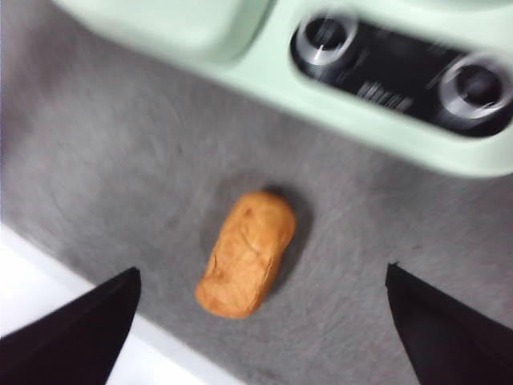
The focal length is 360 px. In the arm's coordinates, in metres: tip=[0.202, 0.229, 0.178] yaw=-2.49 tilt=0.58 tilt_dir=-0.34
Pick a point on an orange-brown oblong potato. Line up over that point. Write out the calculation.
Orange-brown oblong potato: at (257, 230)
Where the gripper would land: (333, 253)
Offset right in the image ~ -0.043 m
Offset up in the image ~ 0.016 m
Image right, in the arm's axes = (cos(yaw), sin(yaw)) = (cos(-2.49), sin(-2.49)) = (-0.795, -0.606)
Image up, in the arm's axes = (-sin(yaw), cos(yaw)) = (0.606, -0.795)
Move = offset right * image right + offset up * image up = -0.043 * (-0.795, -0.606) + 0.016 * (0.606, -0.795) = (0.044, 0.013) m
Target = tip + move = (0.202, 0.229) + (0.044, 0.013) = (0.246, 0.242) m
Length of the move = sqrt(0.044**2 + 0.013**2) = 0.046 m
Already lined up (within 0.02 m)? 0.046 >= 0.02, so no
